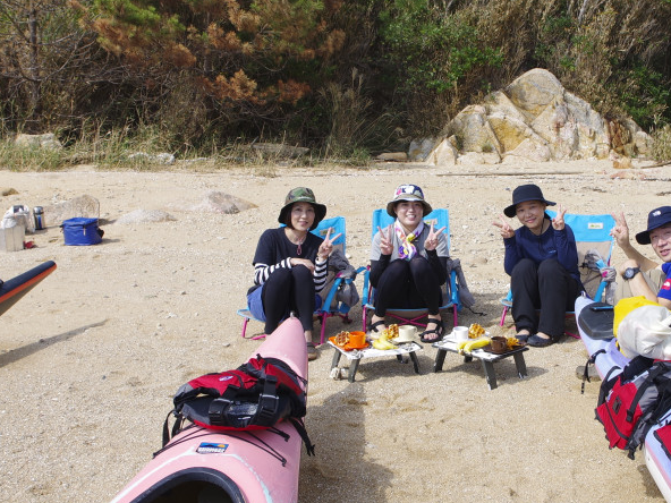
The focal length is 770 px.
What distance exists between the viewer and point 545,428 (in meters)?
3.97

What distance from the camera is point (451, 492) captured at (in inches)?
135

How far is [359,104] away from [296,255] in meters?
9.90

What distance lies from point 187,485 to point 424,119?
13078mm

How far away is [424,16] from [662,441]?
13887mm

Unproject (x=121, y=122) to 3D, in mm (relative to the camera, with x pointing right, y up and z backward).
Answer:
(-3676, 2257, -14214)

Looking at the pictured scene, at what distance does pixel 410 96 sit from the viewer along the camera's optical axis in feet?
51.3

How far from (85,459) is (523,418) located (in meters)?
2.24

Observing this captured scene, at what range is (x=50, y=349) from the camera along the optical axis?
18.3ft

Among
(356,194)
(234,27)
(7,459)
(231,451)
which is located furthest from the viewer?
(234,27)

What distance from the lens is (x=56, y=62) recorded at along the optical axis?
13.9 m

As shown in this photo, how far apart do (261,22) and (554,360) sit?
975 cm

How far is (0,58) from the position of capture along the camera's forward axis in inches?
534

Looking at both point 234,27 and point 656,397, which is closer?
point 656,397

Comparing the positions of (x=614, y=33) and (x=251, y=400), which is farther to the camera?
(x=614, y=33)

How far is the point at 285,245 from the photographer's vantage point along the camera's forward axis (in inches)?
220

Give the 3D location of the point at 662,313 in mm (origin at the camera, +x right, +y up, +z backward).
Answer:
(1484, -280, -3303)

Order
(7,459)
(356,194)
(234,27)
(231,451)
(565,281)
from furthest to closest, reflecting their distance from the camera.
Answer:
(234,27), (356,194), (565,281), (7,459), (231,451)

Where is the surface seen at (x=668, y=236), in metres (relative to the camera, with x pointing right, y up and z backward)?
(1.82, 0.09, -3.98)

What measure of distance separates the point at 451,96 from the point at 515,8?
7.82 feet

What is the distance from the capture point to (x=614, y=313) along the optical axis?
386cm

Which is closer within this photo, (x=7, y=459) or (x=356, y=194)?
(x=7, y=459)

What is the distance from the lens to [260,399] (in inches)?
129
